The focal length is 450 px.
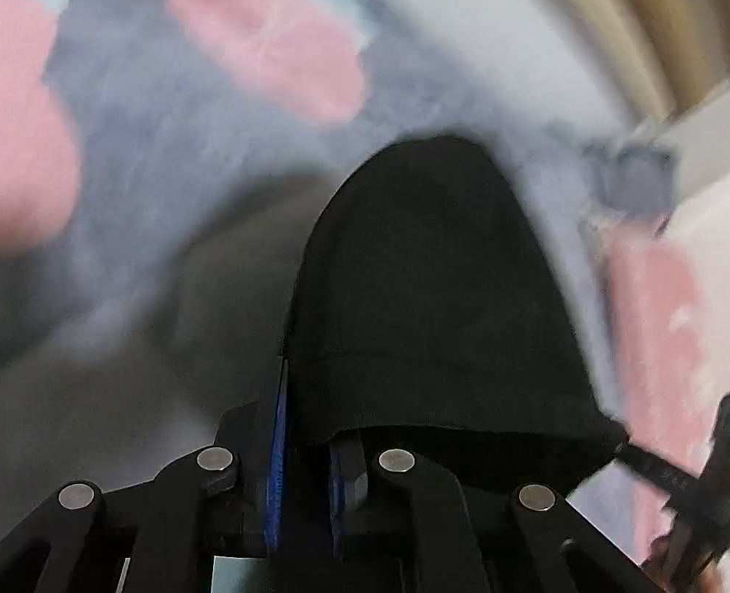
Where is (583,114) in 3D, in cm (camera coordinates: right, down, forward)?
(43.4, -33.5, 76.0)

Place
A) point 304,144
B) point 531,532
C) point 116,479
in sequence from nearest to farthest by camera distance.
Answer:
point 531,532 < point 116,479 < point 304,144

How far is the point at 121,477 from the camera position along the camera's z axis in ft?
0.532

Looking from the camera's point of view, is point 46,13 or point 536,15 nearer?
point 46,13

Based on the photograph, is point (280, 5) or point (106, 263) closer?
point (106, 263)

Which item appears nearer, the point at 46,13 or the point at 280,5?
the point at 46,13

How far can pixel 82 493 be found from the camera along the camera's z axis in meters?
0.063

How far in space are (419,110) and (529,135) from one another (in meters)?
0.284

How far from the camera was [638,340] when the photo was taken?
66.7 cm

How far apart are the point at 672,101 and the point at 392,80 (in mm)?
668

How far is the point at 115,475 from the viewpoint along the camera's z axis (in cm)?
16.1

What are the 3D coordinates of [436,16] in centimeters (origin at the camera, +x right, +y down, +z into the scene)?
(10.9, -38.0, 53.8)

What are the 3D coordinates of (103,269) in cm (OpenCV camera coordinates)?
(-12.2, -1.0, 18.9)

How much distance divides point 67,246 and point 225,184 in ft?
0.364

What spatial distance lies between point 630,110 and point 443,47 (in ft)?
1.558

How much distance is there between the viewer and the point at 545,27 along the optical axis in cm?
56.6

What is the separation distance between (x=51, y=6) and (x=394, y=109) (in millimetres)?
337

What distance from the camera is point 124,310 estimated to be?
19.2 cm

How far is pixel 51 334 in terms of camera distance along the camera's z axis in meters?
0.161

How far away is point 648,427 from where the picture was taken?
62.5 cm

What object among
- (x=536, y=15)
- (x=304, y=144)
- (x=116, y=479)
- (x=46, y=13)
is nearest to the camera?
(x=116, y=479)

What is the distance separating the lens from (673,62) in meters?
0.604

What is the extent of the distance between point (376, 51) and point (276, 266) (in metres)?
0.310
